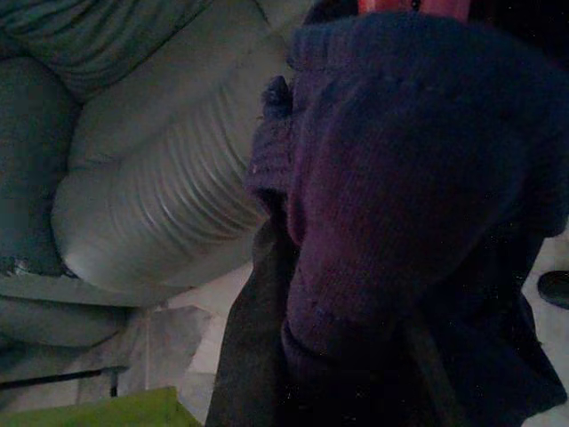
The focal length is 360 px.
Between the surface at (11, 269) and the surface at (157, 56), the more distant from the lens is the surface at (157, 56).
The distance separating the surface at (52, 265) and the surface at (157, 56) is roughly 49 centimeters.
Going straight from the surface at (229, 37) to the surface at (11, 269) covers 55 centimeters.
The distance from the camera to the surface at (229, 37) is 67 centimeters.
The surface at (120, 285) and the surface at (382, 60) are 73 centimeters apart.
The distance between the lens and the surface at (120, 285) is 68 centimeters.
